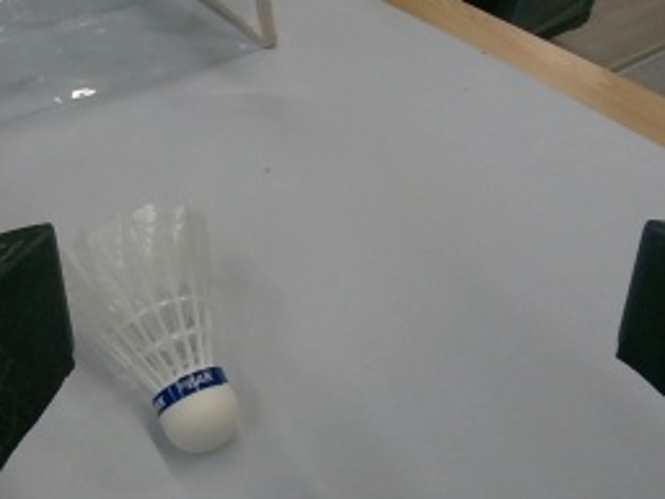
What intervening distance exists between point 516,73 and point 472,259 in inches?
7.33

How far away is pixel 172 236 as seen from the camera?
193 mm

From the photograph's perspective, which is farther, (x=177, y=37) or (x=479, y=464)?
(x=177, y=37)

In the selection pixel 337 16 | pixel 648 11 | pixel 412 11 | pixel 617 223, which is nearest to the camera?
pixel 617 223

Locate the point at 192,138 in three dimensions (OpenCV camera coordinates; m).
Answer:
(-0.078, -0.062, 0.312)

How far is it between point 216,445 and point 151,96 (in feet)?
0.765

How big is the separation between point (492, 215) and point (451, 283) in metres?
0.054

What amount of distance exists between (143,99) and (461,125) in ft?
0.630

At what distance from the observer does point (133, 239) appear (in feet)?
0.614

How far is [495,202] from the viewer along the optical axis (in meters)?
0.295

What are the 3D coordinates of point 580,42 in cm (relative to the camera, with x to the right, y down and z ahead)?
(84.1, -70.4, 195.0)

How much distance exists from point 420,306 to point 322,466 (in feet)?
0.272

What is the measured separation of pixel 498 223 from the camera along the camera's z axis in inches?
11.16

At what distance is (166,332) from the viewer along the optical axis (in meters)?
0.183

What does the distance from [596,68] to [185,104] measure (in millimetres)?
320

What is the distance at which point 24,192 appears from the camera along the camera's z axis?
270 mm

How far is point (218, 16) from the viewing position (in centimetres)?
41.4

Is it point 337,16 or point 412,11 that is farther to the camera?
point 412,11

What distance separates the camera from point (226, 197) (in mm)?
280

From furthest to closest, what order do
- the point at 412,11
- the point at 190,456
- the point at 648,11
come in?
1. the point at 648,11
2. the point at 412,11
3. the point at 190,456

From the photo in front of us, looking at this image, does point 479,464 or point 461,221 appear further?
point 461,221

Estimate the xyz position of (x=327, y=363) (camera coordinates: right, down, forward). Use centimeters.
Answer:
(-0.2, 4.4, 21.9)

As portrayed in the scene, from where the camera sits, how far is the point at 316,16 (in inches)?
16.81
